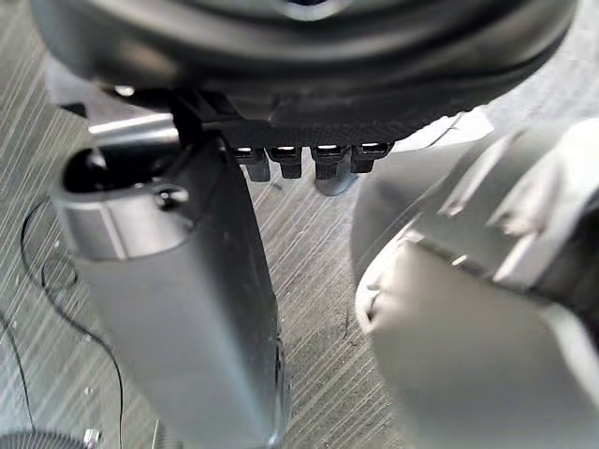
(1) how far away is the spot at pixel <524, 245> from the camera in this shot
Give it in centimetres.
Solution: 14.3
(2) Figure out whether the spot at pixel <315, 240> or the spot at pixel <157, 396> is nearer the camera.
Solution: spot at pixel <157, 396>
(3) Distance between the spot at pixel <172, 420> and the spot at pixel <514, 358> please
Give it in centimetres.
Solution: 12.5
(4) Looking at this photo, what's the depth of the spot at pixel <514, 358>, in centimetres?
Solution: 11.3
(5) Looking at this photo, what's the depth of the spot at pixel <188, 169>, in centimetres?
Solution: 4.6
